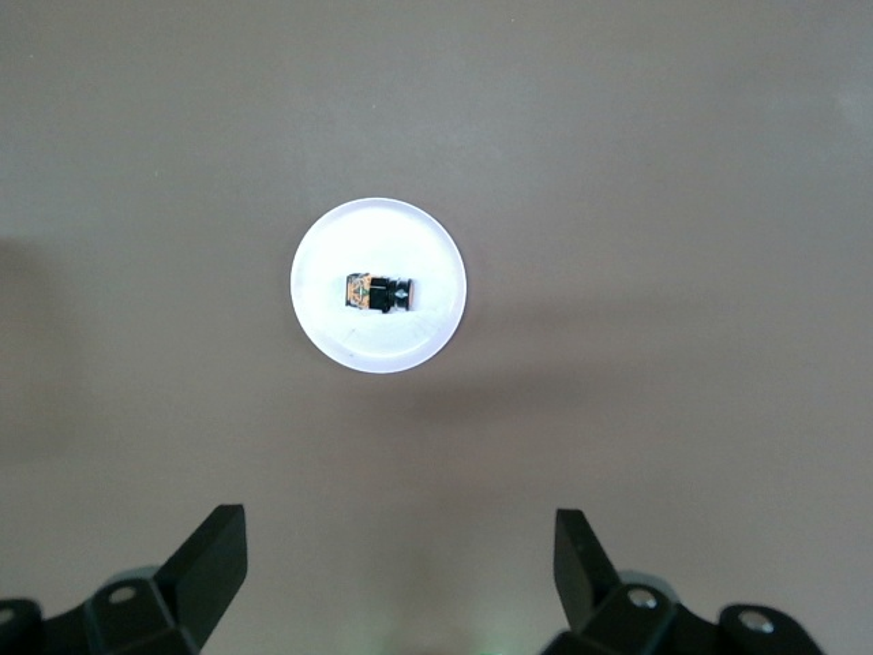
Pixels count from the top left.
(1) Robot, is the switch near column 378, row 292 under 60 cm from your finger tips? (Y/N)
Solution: Y
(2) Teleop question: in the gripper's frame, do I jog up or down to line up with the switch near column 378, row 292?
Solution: up
